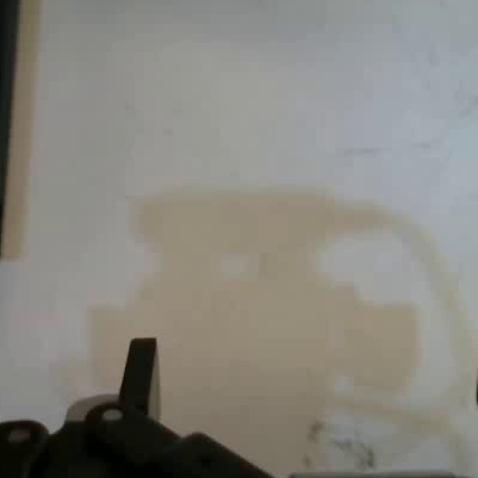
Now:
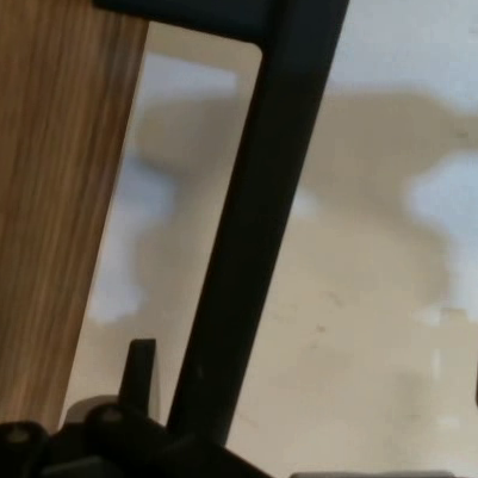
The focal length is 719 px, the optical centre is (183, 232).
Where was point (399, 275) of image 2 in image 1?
[203, 90]
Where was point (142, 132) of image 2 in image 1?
[38, 28]
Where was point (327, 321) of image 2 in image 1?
[165, 126]
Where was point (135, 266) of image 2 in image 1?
[45, 113]
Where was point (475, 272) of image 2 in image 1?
[244, 79]
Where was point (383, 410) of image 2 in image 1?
[205, 175]
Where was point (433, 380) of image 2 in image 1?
[231, 151]
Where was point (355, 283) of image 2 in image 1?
[178, 99]
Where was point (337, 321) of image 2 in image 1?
[171, 125]
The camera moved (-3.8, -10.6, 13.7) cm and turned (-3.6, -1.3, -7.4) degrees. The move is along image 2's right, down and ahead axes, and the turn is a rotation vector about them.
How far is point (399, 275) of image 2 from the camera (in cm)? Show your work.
Same point in image 1: (203, 90)
Lens distortion: small
Without the rotation = (203, 90) rotated by (3.6, 1.3, 7.4) degrees = (241, 47)
Disparity in y = 47 − 275 = -228 px
Pixels from centre = 47 − 232 = -185 px
Depth = (focal length × move down − pixels from centre × move ahead) ÷ disparity = (719 × (-10.6) − (-185) × 13.7) ÷ (-228) = (-7621.4 − (-2534.5)) ÷ (-228) = -5086.9 ÷ (-228) = 22.3 cm
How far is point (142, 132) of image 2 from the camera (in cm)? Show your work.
Same point in image 1: (38, 28)
Lens distortion: small
Without the rotation = (38, 28) rotated by (3.6, 1.3, 7.4) degrees = (83, -37)
Disparity in y = -37 − 132 = -169 px
Pixels from centre = -37 − 232 = -269 px
Depth = (focal length × move down − pixels from centre × move ahead) ÷ disparity = (719 × (-10.6) − (-269) × 13.7) ÷ (-169) = (-7621.4 − (-3685.3)) ÷ (-169) = -3936.1 ÷ (-169) = 23.3 cm
